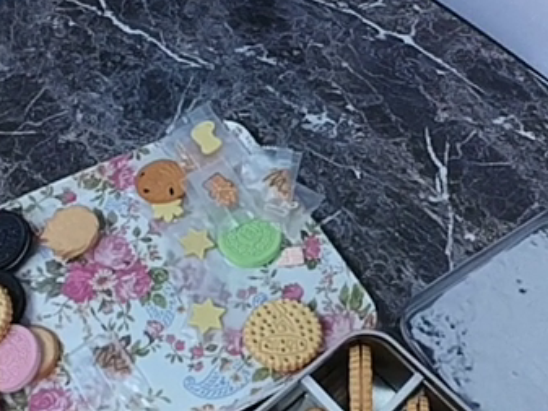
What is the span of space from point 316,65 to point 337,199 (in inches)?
6.23

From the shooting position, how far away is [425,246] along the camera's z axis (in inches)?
15.47

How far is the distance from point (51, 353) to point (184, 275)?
102mm

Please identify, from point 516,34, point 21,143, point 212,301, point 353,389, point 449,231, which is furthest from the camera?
point 516,34

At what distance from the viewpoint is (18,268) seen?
1.192 feet

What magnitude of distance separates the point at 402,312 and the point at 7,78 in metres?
0.42

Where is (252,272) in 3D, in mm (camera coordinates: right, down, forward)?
(-14, 44, 370)

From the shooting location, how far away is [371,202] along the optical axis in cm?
41.5

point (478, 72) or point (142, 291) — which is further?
point (478, 72)

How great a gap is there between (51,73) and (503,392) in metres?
0.47

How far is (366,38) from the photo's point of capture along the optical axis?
0.54 m

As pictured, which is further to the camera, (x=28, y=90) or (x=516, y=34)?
(x=516, y=34)

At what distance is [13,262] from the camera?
35.2 cm

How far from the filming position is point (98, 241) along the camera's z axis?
37.9cm

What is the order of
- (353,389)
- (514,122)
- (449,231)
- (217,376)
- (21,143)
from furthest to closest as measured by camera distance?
(514,122)
(21,143)
(449,231)
(217,376)
(353,389)

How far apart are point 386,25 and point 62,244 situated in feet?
1.29

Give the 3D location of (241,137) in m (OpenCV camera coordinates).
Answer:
(-0.025, -0.053, 0.430)

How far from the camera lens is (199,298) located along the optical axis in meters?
0.36

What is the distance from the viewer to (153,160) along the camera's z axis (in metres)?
0.42

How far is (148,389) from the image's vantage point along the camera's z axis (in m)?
0.32

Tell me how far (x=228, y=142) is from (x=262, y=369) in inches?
6.83

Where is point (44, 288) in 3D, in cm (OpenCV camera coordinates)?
(-15.6, 5.5, 35.5)

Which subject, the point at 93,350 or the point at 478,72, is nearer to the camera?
the point at 93,350
